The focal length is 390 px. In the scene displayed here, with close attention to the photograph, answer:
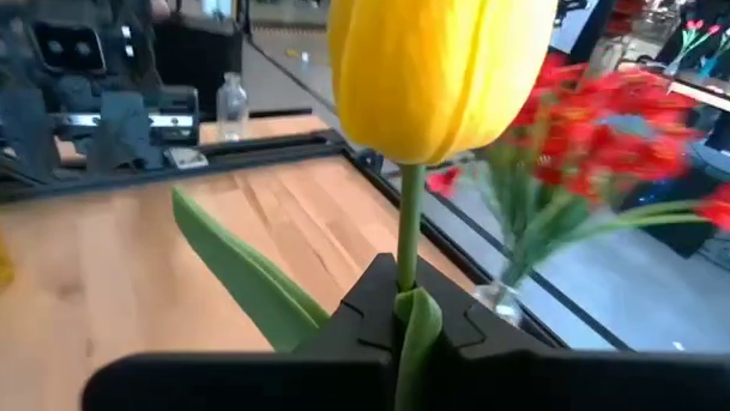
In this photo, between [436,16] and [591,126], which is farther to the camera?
[591,126]

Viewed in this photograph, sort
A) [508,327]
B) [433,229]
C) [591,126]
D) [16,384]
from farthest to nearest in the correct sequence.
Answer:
[433,229]
[16,384]
[591,126]
[508,327]

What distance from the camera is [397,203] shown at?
2.318 ft

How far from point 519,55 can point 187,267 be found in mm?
522

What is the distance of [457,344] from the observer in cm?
6.3

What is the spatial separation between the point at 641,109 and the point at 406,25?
28.8 cm

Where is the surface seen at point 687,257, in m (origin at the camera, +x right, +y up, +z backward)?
(1.941, -0.311, -2.353)

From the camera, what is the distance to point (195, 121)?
59.3 centimetres

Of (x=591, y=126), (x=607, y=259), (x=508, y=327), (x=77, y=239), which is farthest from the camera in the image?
(x=607, y=259)

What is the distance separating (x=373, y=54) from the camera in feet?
0.245

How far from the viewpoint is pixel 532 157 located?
0.335 metres

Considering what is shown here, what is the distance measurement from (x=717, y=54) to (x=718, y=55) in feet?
0.035

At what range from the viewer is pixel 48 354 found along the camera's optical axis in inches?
15.33

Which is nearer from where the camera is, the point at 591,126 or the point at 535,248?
the point at 591,126

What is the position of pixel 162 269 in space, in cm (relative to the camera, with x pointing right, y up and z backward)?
(-26.5, -8.3, -50.4)

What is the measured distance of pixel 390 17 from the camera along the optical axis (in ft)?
0.233

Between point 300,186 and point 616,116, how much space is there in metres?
0.523

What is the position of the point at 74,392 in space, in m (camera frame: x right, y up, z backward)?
(-0.277, -0.179, -0.364)

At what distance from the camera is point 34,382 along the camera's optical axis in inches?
14.38

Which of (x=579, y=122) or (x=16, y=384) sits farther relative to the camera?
(x=16, y=384)

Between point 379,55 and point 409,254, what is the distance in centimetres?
4.4

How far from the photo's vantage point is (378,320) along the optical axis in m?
0.066

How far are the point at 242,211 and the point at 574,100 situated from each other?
495mm
